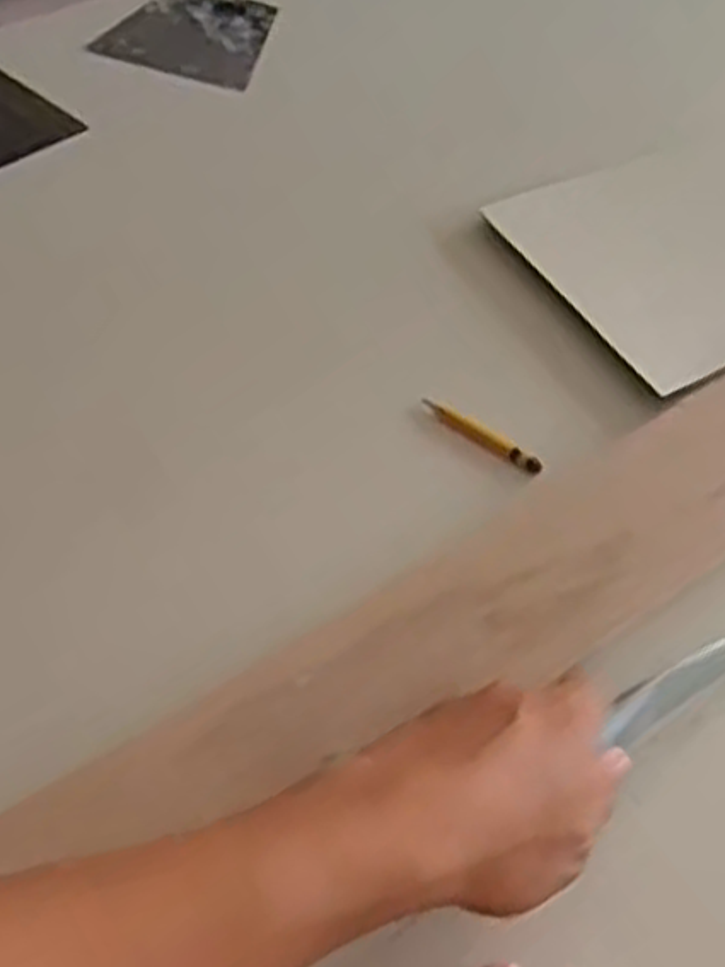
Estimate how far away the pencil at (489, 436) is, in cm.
61.9
